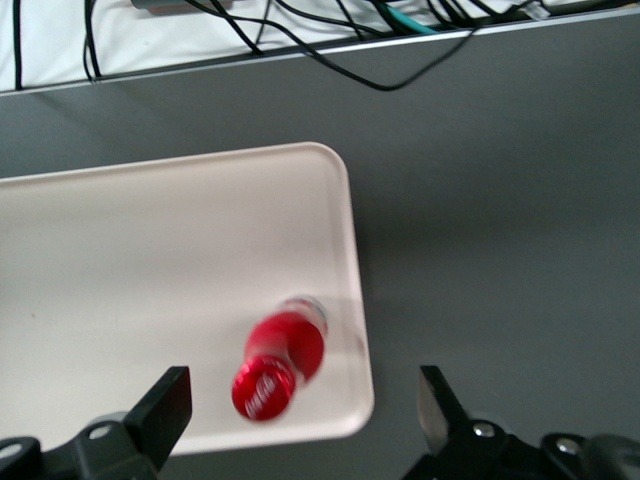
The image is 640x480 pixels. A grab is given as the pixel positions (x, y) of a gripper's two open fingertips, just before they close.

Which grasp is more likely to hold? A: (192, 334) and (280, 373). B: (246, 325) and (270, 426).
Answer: B

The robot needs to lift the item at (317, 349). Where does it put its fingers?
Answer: [[230, 344], [319, 384]]

